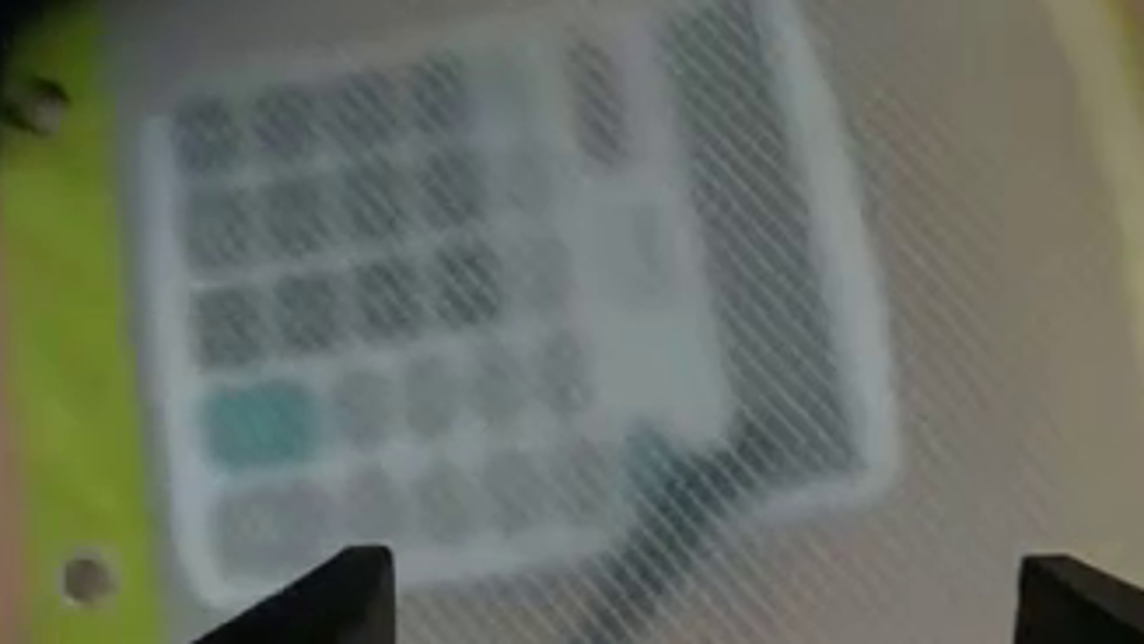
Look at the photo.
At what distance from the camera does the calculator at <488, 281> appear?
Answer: 10.4 in
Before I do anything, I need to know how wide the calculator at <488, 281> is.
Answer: 6.8 in
